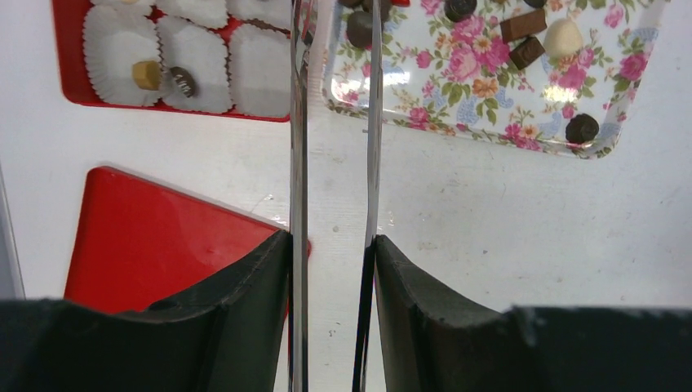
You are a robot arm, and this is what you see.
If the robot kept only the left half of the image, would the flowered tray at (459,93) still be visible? No.
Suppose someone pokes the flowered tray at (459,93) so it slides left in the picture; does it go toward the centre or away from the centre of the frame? Toward the centre.
